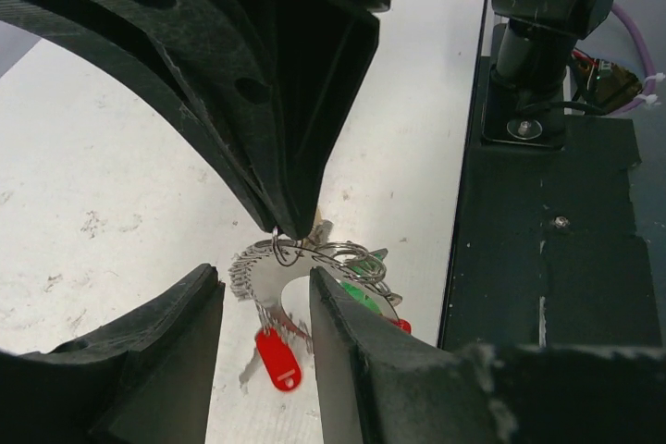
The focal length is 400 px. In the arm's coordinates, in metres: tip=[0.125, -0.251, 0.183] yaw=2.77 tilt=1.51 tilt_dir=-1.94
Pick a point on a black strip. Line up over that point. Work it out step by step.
Black strip: at (552, 278)
Going straight down, the gripper lands at: (262, 272)
Gap right in the picture ≈ 0.190 m
Gap up in the picture ≈ 0.073 m
Picture right, in the arm's axes = (cos(yaw), sin(yaw)) = (cos(2.77), sin(2.77)) = (-0.932, 0.363)
Picture up, in the arm's axes = (-sin(yaw), cos(yaw)) = (-0.363, -0.932)
Move = gap right × picture right + gap up × picture up = 0.190 × (-0.932, 0.363) + 0.073 × (-0.363, -0.932) = (-0.204, 0.001) m
New position = tip + move = (0.125, -0.251) + (-0.204, 0.001) = (-0.079, -0.250) m
Distance to move = √((-0.204)² + 0.001²) = 0.204 m
Lined up to begin with (within 0.02 m)? 0.204 ≥ 0.02, so no
